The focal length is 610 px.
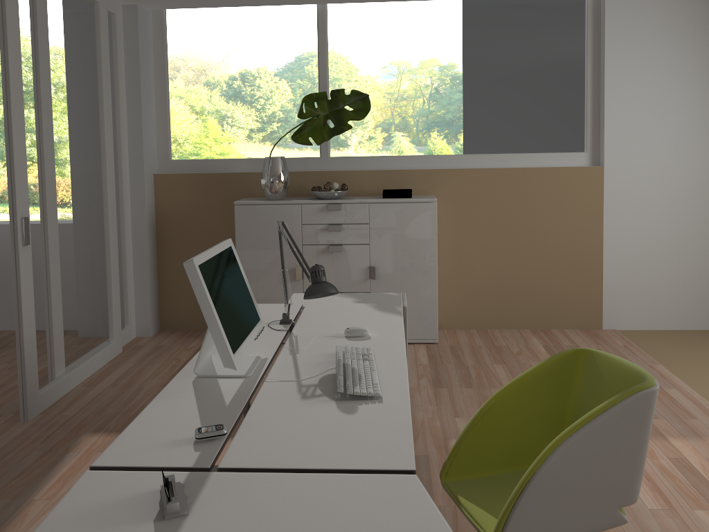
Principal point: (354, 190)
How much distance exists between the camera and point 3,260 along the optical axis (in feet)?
16.8

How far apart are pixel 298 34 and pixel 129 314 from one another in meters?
2.61

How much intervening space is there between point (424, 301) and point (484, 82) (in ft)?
5.95

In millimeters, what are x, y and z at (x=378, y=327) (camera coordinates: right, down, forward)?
(103, 591, 2638)

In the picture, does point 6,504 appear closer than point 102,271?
Yes

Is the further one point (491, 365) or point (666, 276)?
point (666, 276)

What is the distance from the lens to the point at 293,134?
4.74 metres

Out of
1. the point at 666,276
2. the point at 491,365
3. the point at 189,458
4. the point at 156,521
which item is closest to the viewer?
the point at 156,521

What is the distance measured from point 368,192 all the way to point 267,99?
114 centimetres

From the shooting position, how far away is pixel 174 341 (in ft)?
15.7

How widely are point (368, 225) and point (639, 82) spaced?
239cm

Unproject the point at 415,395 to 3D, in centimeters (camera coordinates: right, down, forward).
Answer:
(36, 122, 363)

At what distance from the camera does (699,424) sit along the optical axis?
125 inches

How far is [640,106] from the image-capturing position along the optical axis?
4738mm

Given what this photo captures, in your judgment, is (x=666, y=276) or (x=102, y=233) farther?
(x=666, y=276)

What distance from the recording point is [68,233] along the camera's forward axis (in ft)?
12.6

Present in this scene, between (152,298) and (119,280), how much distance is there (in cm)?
38

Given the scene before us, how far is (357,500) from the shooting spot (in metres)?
1.33

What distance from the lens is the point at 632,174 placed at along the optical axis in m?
4.78

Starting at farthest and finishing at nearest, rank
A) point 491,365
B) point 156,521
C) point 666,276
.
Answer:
point 666,276 > point 491,365 > point 156,521

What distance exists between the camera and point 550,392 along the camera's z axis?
195 centimetres

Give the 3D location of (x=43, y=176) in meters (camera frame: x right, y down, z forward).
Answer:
(-1.82, -0.08, 3.58)

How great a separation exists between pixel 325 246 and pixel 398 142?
42.4 inches
